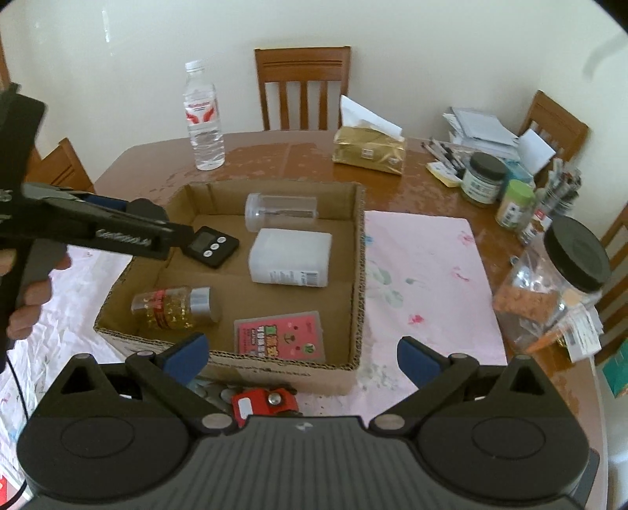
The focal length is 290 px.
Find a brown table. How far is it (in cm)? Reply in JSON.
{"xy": [298, 157], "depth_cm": 54.9}
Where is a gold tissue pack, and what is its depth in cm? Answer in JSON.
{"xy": [369, 150], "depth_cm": 48.1}
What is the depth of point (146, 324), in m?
0.268
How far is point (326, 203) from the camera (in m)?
0.385
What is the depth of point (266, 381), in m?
0.242
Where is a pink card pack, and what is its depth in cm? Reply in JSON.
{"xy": [280, 339], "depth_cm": 27.6}
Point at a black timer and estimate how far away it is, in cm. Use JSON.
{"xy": [211, 245], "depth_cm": 36.3}
